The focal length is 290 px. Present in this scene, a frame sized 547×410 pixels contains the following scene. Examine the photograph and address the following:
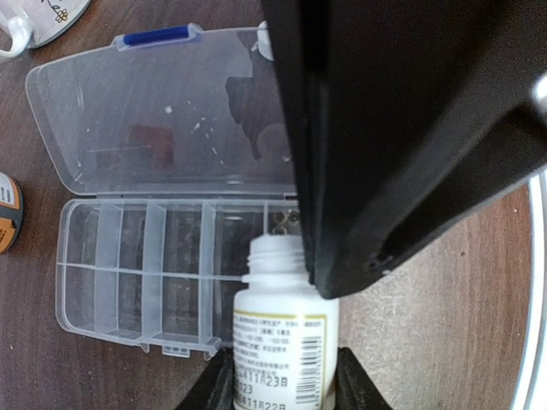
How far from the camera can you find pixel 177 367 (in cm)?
11.7

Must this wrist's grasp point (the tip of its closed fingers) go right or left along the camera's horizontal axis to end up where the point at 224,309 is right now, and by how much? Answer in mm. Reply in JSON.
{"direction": "left", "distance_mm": 27}

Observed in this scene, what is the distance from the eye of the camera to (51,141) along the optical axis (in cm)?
9.7

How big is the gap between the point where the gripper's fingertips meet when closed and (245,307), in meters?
0.032

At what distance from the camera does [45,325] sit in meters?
0.119

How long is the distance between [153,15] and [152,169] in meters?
0.133

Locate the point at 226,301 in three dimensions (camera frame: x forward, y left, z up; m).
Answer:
(0.124, 0.024, -0.040)

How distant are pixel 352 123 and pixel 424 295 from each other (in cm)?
12.4

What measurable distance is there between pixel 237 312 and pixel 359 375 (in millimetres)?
41

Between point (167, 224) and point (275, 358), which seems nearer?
point (275, 358)

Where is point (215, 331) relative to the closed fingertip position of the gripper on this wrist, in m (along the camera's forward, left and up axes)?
(0.028, 0.031, -0.001)

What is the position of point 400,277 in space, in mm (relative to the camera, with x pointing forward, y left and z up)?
(127, -57, -30)

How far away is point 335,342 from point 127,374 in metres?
0.110

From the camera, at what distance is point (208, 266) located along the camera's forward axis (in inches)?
4.92

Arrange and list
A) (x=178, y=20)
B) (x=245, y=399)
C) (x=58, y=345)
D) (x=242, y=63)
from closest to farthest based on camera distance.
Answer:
(x=245, y=399) < (x=242, y=63) < (x=58, y=345) < (x=178, y=20)

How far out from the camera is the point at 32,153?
0.140 m

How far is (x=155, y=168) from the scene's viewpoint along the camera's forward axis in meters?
0.123

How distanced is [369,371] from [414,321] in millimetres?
32

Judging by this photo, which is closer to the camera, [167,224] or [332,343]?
[332,343]

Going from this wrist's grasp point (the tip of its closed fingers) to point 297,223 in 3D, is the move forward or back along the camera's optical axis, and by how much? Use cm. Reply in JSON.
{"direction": "forward", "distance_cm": 3.7}

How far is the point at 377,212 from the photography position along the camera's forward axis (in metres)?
0.035

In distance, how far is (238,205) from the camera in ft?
0.433

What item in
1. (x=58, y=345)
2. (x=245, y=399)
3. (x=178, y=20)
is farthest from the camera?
(x=178, y=20)

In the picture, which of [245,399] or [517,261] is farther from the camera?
[517,261]

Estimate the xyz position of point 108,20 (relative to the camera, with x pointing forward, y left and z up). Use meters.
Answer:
(0.162, 0.135, 0.151)

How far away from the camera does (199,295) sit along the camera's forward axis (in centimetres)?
12.2

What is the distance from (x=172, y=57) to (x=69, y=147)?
6.4 cm
